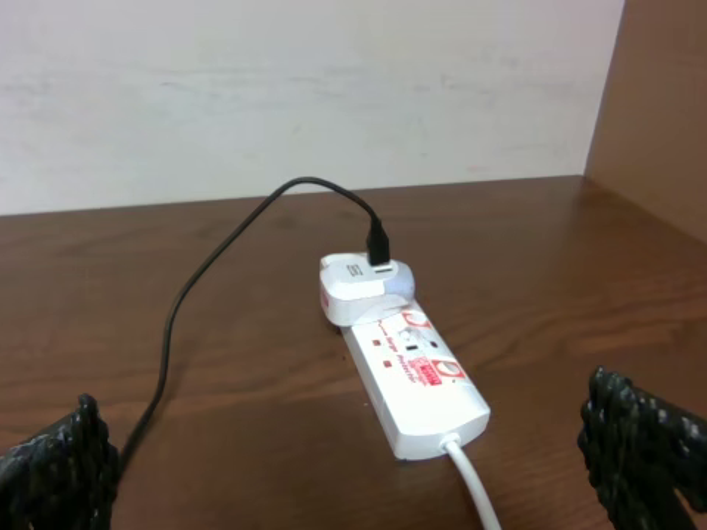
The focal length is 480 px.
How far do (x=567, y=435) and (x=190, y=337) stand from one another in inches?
10.97

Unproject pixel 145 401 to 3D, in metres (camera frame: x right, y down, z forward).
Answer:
(-0.140, 0.092, 0.314)

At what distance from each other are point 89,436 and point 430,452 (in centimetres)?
23.3

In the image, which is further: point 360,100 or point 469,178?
point 469,178

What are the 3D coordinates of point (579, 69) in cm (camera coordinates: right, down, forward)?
(30.1, -26.0, 64.6)

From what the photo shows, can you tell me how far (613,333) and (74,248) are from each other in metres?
0.518

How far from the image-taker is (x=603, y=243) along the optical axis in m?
0.552

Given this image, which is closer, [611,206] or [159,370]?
[159,370]

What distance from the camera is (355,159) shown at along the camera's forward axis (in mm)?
627

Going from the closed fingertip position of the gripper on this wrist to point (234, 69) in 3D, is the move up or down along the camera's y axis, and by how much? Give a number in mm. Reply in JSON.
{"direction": "up", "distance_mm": 256}

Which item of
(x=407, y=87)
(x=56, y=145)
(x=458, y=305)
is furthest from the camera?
(x=407, y=87)

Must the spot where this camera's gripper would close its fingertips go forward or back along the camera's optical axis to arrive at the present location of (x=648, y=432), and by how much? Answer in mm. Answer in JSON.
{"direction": "back", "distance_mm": 17}

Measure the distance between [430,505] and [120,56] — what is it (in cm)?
51.5

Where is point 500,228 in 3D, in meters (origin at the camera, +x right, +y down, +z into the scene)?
(0.171, -0.043, 0.570)

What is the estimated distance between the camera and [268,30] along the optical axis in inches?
20.57

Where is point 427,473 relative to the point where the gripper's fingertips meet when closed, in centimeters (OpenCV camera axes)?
(4.8, 8.8, 18.7)

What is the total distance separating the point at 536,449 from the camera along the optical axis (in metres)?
0.302

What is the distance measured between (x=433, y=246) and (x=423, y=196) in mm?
137

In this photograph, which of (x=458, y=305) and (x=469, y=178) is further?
(x=469, y=178)

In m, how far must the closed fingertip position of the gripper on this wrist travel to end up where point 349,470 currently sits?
0.205

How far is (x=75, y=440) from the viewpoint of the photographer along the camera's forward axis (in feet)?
0.280

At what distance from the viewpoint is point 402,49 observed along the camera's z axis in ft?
1.873

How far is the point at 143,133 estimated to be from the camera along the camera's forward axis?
0.540m

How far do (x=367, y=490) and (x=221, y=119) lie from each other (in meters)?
0.446

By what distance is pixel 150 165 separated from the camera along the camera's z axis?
22.08 inches

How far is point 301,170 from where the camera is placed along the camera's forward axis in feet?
2.016

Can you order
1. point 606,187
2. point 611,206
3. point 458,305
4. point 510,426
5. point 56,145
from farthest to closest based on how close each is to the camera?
1. point 606,187
2. point 611,206
3. point 56,145
4. point 458,305
5. point 510,426
